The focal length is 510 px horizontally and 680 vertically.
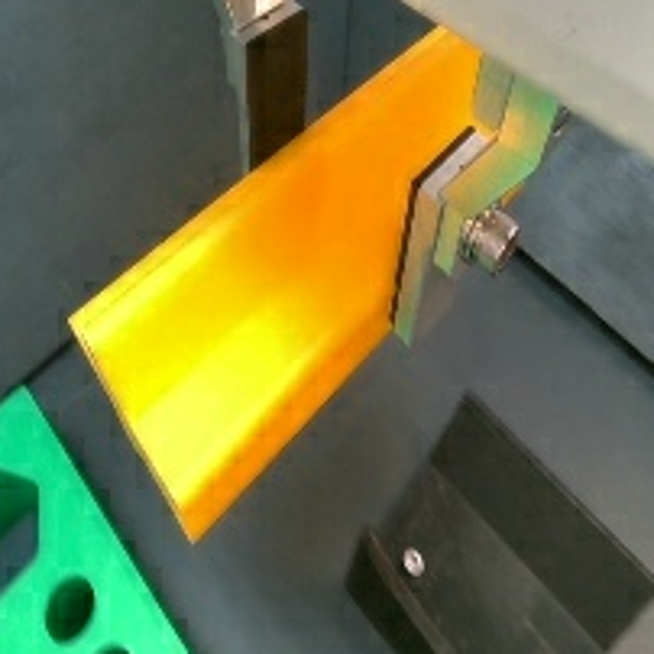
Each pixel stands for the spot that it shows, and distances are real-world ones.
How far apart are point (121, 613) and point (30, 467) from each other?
7.6 centimetres

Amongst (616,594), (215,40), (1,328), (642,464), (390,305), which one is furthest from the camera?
(215,40)

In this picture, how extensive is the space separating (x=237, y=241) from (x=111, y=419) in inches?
9.22

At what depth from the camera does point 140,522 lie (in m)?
0.289

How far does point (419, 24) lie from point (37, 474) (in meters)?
0.361

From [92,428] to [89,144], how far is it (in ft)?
0.455

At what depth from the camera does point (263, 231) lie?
0.123 m

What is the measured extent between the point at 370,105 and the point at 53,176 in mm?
257

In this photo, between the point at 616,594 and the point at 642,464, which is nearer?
the point at 616,594

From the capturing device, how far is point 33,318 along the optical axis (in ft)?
1.031

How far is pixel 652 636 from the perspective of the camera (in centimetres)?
28.3

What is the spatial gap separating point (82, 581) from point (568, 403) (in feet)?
0.987

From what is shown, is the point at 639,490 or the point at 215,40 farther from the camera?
the point at 215,40

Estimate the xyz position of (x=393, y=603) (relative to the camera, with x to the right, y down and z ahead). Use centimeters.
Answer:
(3.0, 9.5, 23.1)

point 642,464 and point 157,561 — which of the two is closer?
point 157,561

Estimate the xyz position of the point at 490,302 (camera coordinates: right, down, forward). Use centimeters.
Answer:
(11.8, -1.3, 37.1)

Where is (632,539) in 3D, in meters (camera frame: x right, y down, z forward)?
(0.182, 0.095, 0.305)

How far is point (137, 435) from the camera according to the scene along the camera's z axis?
110 mm

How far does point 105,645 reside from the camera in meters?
0.217

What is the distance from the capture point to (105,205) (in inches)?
13.15

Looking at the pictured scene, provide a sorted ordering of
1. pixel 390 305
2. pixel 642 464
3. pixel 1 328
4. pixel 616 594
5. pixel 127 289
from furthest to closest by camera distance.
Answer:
1. pixel 642 464
2. pixel 1 328
3. pixel 616 594
4. pixel 390 305
5. pixel 127 289

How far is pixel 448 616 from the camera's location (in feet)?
0.894

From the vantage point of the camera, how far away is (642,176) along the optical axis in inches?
13.65
